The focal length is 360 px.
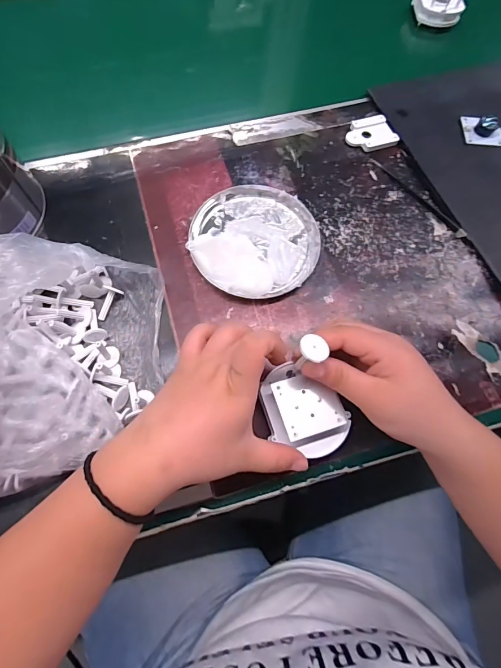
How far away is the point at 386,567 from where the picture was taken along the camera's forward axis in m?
0.471

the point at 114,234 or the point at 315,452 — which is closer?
the point at 315,452

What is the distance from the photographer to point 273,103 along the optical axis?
0.943m

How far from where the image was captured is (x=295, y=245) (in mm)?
369

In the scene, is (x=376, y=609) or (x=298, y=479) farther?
(x=376, y=609)

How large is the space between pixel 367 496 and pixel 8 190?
587 millimetres

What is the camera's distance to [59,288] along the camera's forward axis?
0.312 meters

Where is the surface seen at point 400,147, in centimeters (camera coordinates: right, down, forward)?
(17.4, -22.3, 41.6)

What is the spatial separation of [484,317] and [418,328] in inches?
2.55

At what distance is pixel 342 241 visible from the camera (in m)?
0.376

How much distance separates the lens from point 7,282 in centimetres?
25.3

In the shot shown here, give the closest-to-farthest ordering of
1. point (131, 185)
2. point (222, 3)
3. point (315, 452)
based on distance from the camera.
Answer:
point (315, 452) → point (131, 185) → point (222, 3)

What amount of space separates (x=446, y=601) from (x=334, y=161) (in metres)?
0.499

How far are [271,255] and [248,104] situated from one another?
2.543ft

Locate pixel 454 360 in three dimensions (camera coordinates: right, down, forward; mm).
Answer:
(178, 18, 349)

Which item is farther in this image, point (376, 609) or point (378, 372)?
point (376, 609)

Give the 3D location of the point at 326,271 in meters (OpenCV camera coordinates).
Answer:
(0.073, -0.067, 0.366)

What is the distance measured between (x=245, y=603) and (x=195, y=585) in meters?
0.062

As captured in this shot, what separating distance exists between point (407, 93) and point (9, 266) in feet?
1.625

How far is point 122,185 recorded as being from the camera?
376mm

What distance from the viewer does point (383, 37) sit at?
674 mm

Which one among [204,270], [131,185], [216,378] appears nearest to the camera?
[216,378]

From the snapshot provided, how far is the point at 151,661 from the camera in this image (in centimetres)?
39.8
